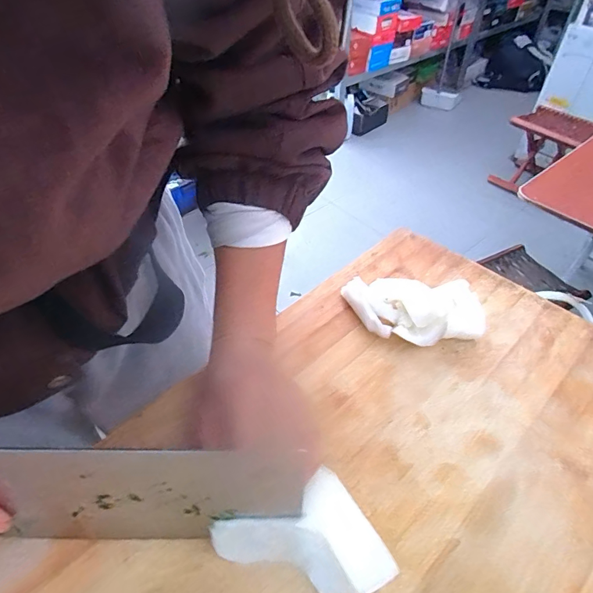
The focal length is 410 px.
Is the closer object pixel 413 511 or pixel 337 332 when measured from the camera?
pixel 413 511

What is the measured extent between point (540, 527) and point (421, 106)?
2.534 meters

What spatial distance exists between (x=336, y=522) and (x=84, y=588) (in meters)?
0.152

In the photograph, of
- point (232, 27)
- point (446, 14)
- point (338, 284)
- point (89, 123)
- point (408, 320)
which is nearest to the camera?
point (89, 123)

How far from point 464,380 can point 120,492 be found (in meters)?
0.259

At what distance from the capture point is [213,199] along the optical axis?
0.295 m

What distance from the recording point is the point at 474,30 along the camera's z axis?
2.287 m

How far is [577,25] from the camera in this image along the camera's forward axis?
1513 millimetres

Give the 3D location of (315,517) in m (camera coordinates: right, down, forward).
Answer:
(0.011, 0.130, 0.240)

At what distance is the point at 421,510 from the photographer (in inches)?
10.45

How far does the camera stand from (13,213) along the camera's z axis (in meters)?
0.123

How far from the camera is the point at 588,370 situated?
1.086ft

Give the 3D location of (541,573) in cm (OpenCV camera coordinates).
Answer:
(14.5, 16.4, 24.1)

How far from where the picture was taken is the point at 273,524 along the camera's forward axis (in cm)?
23.7

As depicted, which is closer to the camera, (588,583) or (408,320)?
(588,583)

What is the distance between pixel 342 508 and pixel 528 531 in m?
0.121

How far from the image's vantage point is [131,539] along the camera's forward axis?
0.255 meters

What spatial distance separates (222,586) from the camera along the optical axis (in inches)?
9.44

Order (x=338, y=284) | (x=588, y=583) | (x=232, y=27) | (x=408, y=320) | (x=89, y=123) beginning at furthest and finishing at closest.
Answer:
(x=338, y=284), (x=408, y=320), (x=588, y=583), (x=232, y=27), (x=89, y=123)

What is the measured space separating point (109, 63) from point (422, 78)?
266.7 cm

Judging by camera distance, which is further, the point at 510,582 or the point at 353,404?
the point at 353,404

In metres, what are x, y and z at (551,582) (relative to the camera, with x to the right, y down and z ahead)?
(0.149, 0.167, 0.238)

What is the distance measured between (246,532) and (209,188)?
225 millimetres
